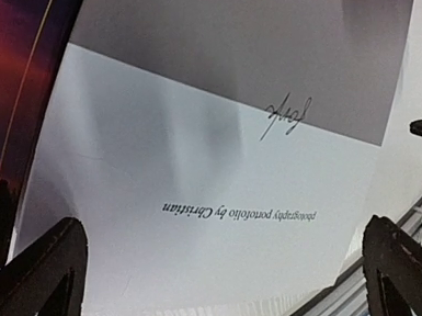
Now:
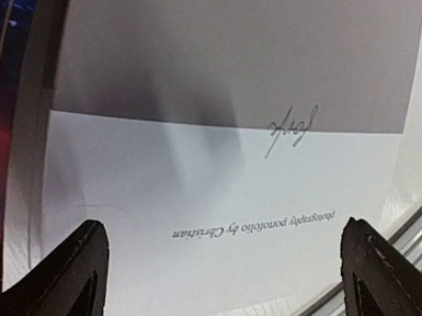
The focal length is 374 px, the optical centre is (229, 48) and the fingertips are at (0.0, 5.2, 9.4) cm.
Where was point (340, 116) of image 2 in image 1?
[330, 114]
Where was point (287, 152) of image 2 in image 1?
[280, 139]
